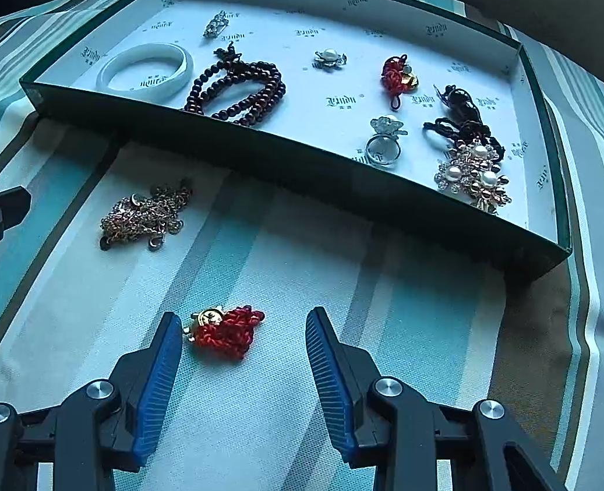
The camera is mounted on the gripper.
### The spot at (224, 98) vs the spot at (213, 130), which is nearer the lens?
The spot at (213, 130), it seems.

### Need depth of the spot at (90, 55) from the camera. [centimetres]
The spot at (90, 55) sits about 21.2 cm away.

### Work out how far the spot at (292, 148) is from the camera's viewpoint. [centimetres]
Somewhere near 14.5 cm.

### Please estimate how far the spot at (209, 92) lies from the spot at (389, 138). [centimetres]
Around 10.8 cm.

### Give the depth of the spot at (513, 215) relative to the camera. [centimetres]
The camera is 18.1 cm from the spot at (513, 215).

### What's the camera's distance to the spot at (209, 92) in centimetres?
Its depth is about 19.2 cm.

